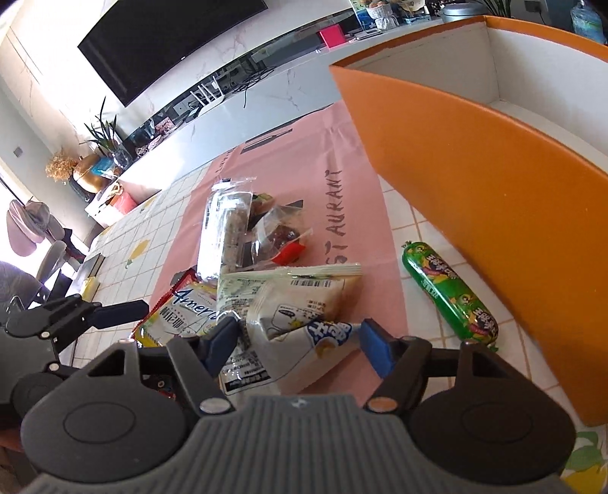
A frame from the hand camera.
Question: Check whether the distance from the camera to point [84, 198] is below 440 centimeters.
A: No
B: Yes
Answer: B

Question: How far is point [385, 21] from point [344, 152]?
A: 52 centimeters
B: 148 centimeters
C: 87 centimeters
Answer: B

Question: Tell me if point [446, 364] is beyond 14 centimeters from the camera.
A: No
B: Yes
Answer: A

